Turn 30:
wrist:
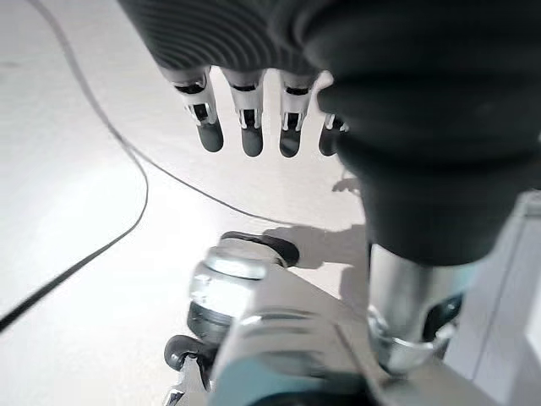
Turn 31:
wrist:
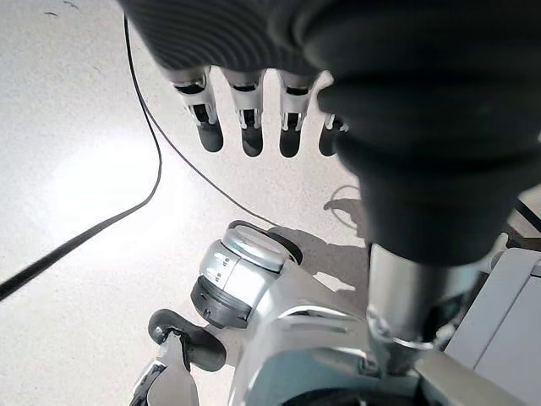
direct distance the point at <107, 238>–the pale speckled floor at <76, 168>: 0.17 metres
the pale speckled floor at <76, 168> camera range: 0.59 metres
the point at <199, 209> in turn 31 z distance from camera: 0.62 metres
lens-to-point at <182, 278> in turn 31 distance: 0.62 metres
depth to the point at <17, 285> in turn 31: 0.59 metres
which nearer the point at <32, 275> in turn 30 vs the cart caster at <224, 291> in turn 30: the cart caster at <224, 291> in turn 30
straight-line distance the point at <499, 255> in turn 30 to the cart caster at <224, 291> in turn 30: 0.58 metres
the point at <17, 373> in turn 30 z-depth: 0.60 metres
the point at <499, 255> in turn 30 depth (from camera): 0.54 metres
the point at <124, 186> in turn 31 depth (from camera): 0.59 metres
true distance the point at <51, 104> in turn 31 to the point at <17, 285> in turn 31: 0.42 metres
